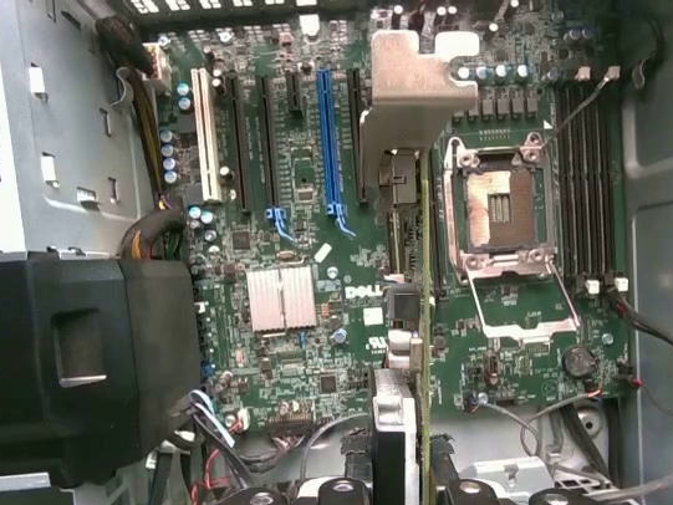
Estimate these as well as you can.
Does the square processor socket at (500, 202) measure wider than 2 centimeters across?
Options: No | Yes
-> Yes
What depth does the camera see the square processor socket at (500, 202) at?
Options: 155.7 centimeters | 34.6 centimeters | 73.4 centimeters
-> 34.6 centimeters
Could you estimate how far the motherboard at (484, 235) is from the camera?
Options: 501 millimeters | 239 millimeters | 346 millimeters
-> 346 millimeters
